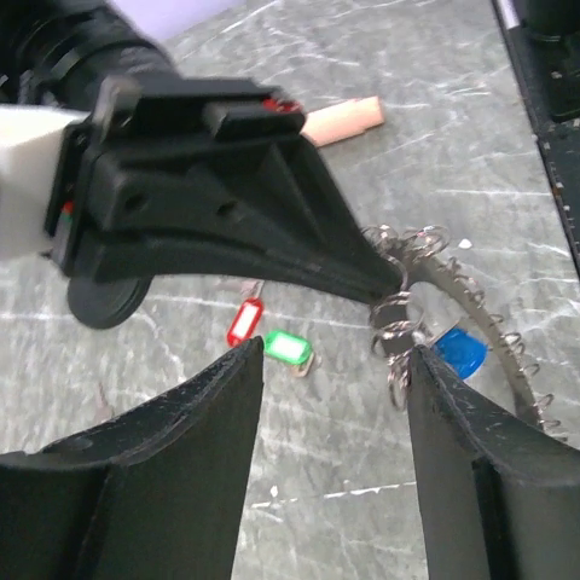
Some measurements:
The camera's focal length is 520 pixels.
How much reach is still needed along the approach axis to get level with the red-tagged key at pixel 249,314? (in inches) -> Projected onto the approach axis, the distance from the fingertips to the red-tagged key at pixel 249,314 comes to 7.9 inches.
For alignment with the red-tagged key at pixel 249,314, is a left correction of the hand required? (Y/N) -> Y
